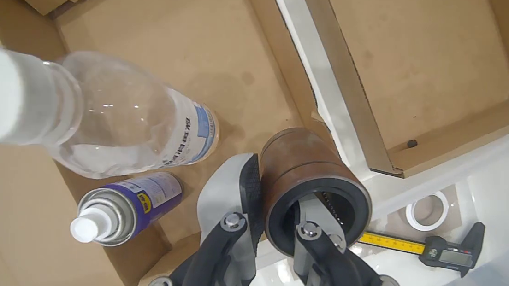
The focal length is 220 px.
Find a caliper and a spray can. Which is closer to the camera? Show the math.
Caliper: pixel (442, 249), depth ≈ 24.5 cm
Spray can: pixel (128, 205), depth ≈ 15.3 cm
Depths: 15.3 < 24.5
Closer to the camera: spray can
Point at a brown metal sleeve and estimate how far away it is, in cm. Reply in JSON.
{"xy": [311, 178], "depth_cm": 10.5}
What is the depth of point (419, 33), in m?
0.230
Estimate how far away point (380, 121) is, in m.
0.242
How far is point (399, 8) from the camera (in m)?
0.226
